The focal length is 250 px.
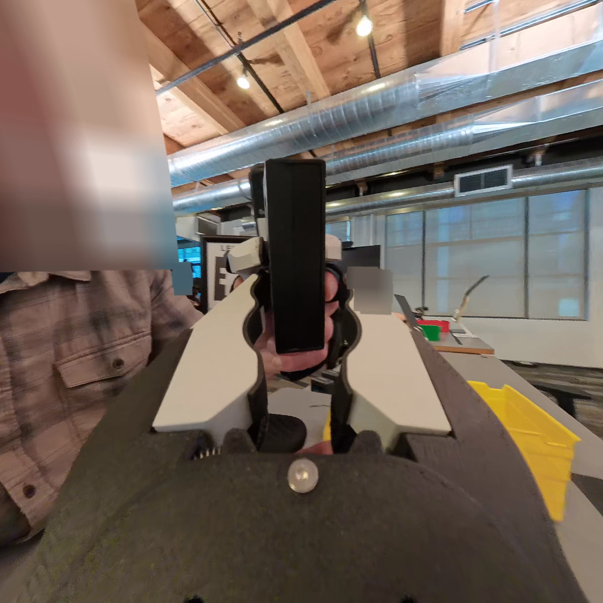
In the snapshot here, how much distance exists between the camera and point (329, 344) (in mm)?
230

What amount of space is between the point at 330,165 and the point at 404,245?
96.23 inches

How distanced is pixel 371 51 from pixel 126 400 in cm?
343.6

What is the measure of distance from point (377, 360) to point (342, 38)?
11.162 feet

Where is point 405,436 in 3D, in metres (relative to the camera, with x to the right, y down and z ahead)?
(0.025, 0.033, 0.061)

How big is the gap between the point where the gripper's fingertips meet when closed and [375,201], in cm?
485.7

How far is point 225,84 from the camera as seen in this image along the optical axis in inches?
114.75

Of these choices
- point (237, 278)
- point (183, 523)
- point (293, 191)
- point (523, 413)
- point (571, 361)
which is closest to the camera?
point (183, 523)

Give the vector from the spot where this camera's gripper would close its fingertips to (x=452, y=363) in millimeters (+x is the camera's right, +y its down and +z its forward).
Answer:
(797, 341, 1184)

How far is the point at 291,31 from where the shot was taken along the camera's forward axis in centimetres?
211.9

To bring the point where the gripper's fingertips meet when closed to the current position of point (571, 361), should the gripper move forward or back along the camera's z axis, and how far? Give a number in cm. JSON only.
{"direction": "forward", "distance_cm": 373.8}

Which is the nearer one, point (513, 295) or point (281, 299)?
point (281, 299)

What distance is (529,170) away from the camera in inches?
139.11

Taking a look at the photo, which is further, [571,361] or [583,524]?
[571,361]

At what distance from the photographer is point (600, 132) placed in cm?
284.9

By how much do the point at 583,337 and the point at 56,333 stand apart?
228.22 inches

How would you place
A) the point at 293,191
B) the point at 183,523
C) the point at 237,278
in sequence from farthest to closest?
the point at 237,278 → the point at 293,191 → the point at 183,523

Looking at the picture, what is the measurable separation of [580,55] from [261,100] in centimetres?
293.7

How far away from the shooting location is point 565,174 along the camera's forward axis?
3.397m

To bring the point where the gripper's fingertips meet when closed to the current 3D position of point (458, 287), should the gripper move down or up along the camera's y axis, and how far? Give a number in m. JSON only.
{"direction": "up", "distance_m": 0.234}

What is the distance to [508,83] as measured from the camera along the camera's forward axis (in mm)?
2114

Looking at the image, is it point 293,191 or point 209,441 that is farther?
point 293,191

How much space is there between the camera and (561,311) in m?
3.990

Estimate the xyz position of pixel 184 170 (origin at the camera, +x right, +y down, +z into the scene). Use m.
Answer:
(-1.641, -1.835, 3.540)

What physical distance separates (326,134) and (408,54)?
105.0 cm

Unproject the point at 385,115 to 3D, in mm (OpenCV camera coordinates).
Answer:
(824, -1835, 2490)

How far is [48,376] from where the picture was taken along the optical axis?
298mm
